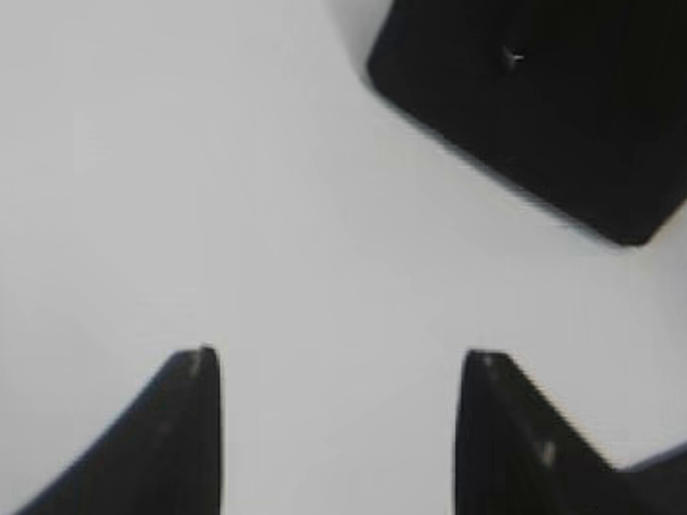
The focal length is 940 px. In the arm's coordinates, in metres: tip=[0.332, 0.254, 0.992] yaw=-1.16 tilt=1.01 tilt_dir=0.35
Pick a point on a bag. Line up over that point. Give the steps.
Bag: pixel (610, 2)
Where the gripper would land: below the image
Gap right in the image: about 0.113 m
Gap up in the image: about 0.218 m
Image right, in the arm's axes = (cos(yaw), sin(yaw)) = (cos(-1.16), sin(-1.16)) = (0.399, -0.917)
Image up, in the arm's axes = (-sin(yaw), cos(yaw)) = (0.917, 0.399)
Move = gap right * image right + gap up * image up = 0.113 * (0.399, -0.917) + 0.218 * (0.917, 0.399) = (0.245, -0.017) m
New position = tip + move = (0.332, 0.254) + (0.245, -0.017) = (0.577, 0.237) m
Distance to move = sqrt(0.245^2 + (-0.017)^2) = 0.246 m
Already lined up (within 0.02 m)? 0.246 >= 0.02, so no
